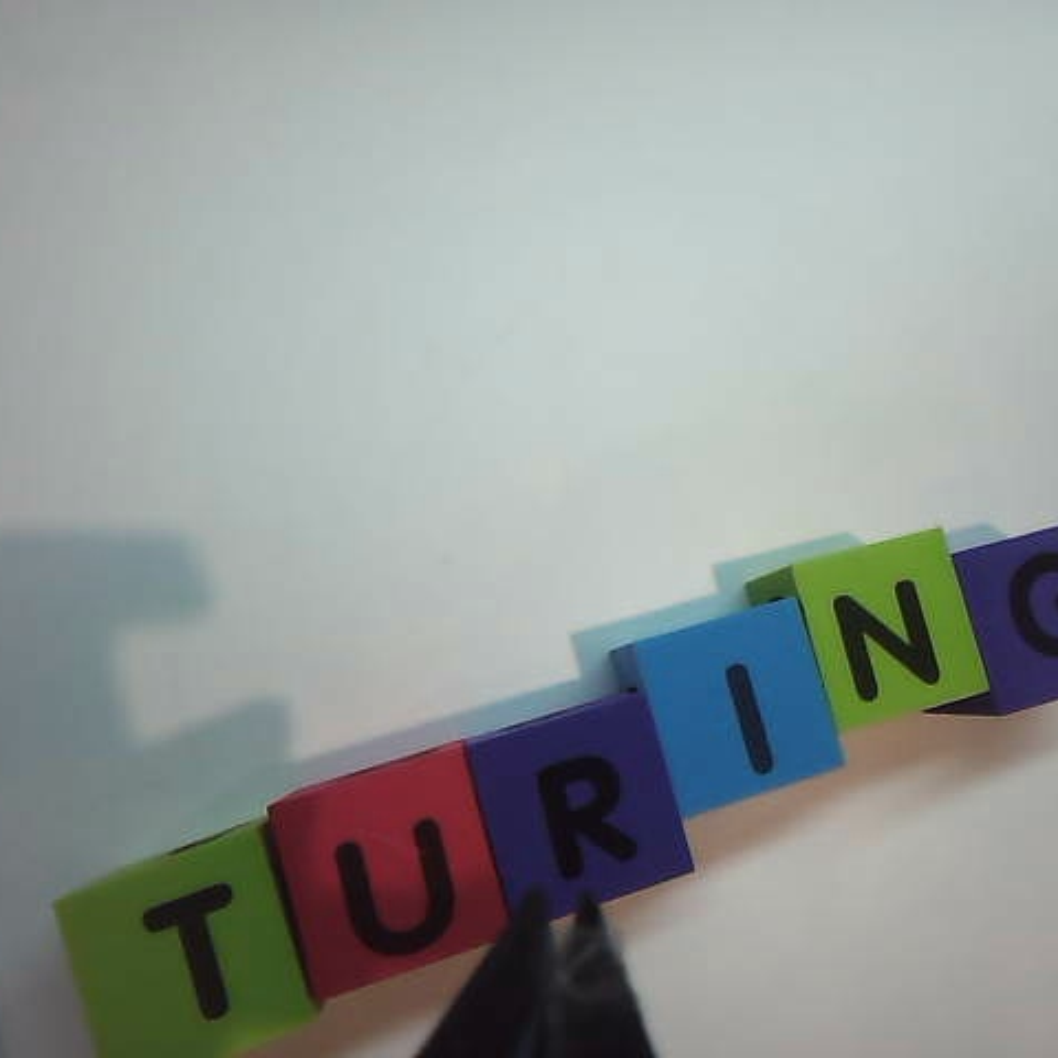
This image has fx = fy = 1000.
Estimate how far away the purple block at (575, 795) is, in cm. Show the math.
Actual span ≈ 5.0 cm
Edge pixels: (551, 714), (606, 898)
Span in pixels = sqrt((606 - 551)^2 + (898 - 714)^2) = 192 px
Distance = focal length * actual span / span in pixels = 1000 * 5.0 / 192 = 26.0 cm
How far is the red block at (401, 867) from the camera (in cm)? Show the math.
Actual span ≈ 5.0 cm
Edge pixels: (289, 900), (486, 842)
Span in pixels = sqrt((486 - 289)^2 + (900 - 842)^2) = 205 px
Distance = focal length * actual span / span in pixels = 1000 * 5.0 / 205 = 24.4 cm
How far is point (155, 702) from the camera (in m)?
0.301
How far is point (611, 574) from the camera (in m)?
0.331
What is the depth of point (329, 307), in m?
0.329
